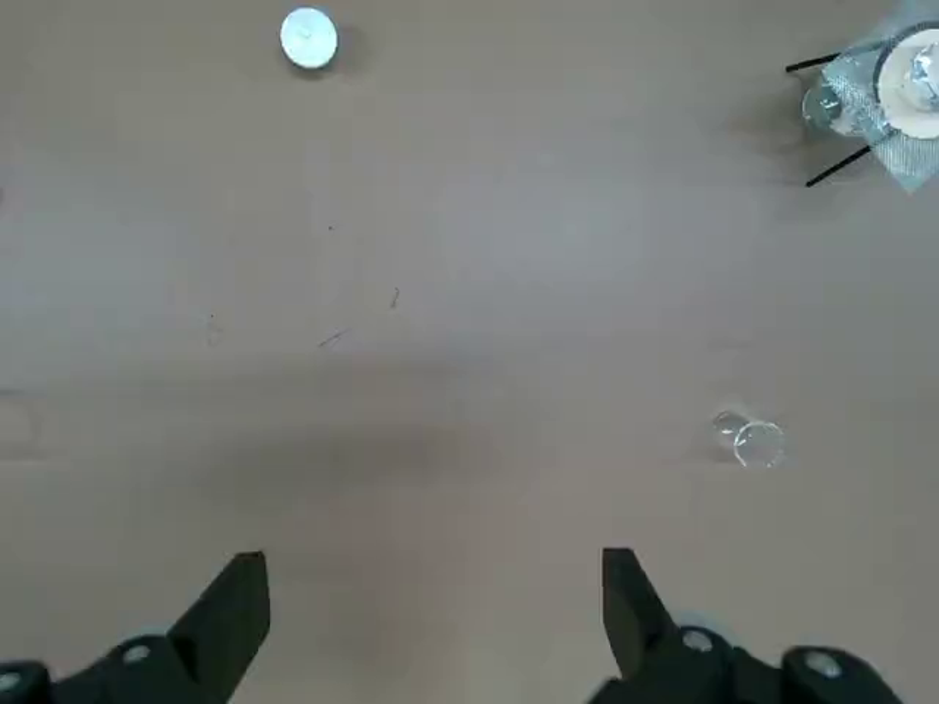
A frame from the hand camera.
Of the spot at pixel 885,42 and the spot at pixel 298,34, the spot at pixel 298,34 is lower.
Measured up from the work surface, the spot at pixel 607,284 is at 0.000 m.
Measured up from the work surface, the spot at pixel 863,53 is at 0.106 m.
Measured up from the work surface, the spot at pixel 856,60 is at 0.108 m.
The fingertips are 0.449 m off the work surface.
